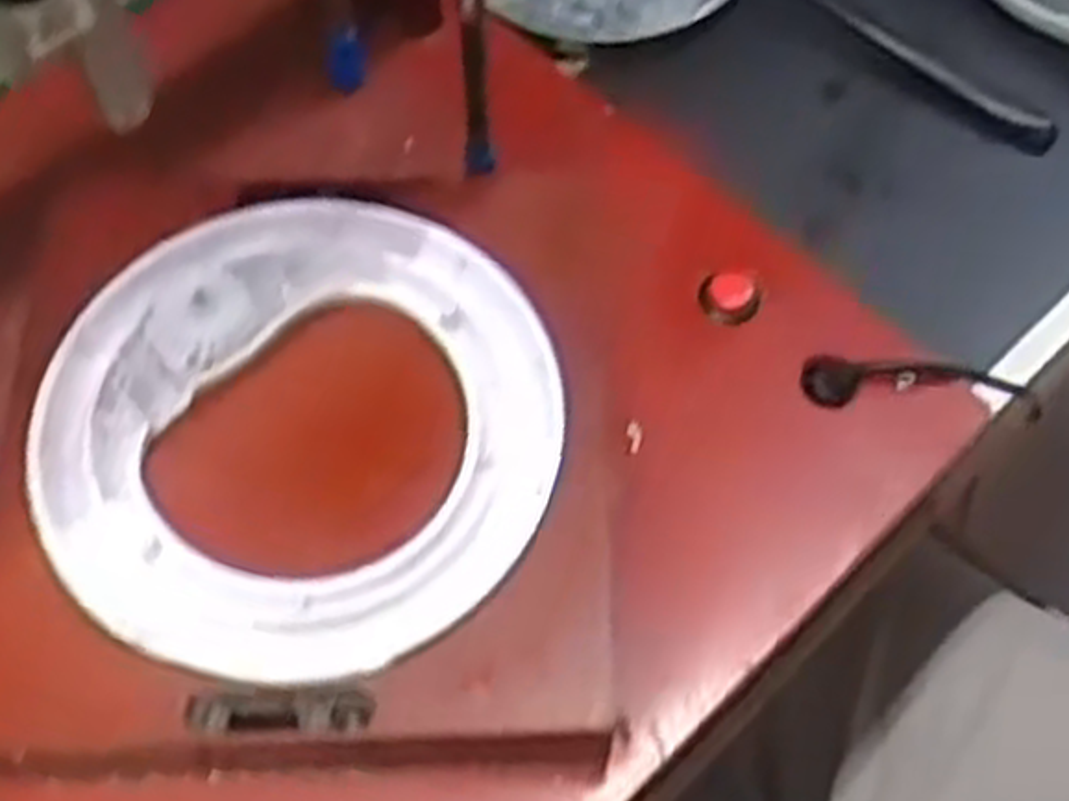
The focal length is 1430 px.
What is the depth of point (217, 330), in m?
0.366
